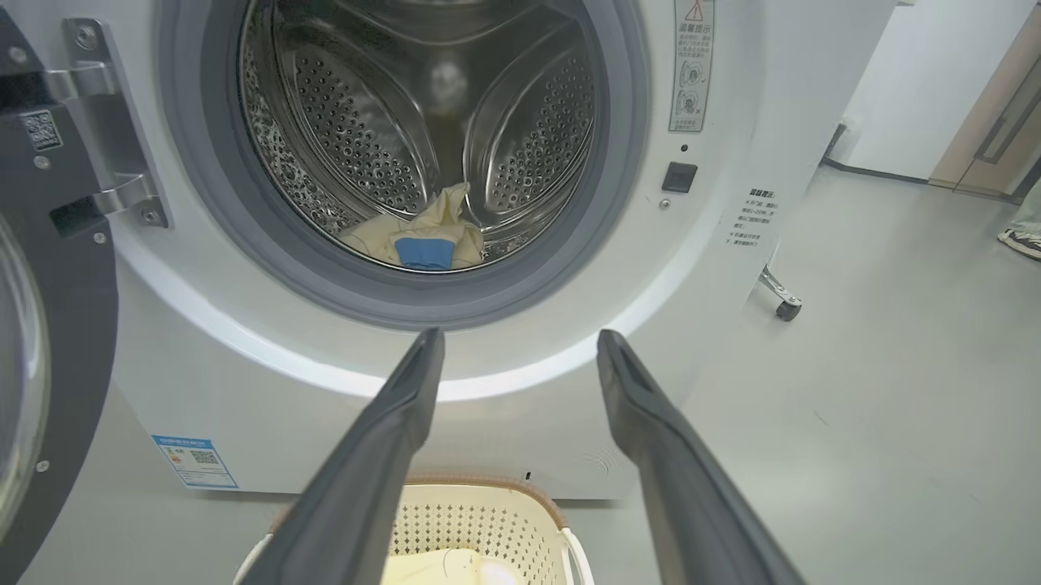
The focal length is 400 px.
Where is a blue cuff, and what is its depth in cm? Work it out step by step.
Pixel: (420, 246)
Edge pixels: (398, 253), (452, 255)
Apparent size = √((452 - 398)² + (255 - 253)²) = 54 px
Actual size ≈ 5.9 cm
Depth = focal length × actual size / apparent size = 400 × 5.9 / 54 = 43.7 cm
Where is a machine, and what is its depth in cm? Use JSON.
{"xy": [243, 390], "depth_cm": 37.3}
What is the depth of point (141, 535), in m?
0.43
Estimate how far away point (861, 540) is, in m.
0.56
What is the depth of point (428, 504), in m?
0.42
